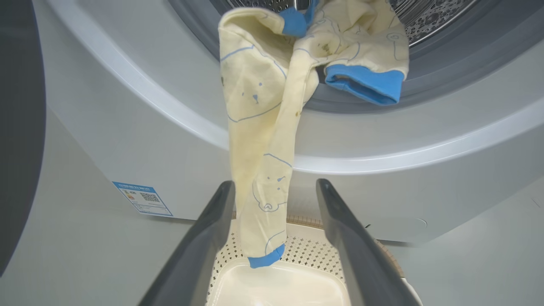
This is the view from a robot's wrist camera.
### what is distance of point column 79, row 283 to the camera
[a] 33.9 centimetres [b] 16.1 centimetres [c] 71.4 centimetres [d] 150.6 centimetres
a

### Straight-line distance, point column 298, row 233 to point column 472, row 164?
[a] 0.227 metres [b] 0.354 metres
a

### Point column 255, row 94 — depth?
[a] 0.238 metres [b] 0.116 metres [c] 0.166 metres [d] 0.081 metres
c

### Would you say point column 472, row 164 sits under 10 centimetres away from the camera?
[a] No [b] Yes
a

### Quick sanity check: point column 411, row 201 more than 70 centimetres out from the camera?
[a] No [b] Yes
a

